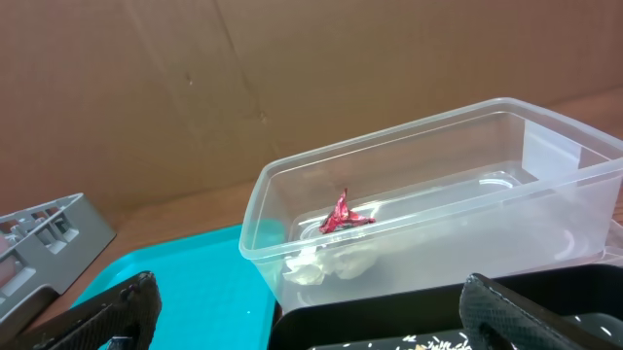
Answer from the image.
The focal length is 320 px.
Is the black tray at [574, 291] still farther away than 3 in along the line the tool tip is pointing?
yes
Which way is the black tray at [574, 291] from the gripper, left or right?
The black tray at [574, 291]? right.
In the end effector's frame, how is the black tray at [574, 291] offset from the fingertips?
The gripper should go 7.8 in to the right, 4.2 in down and 4.2 in forward.
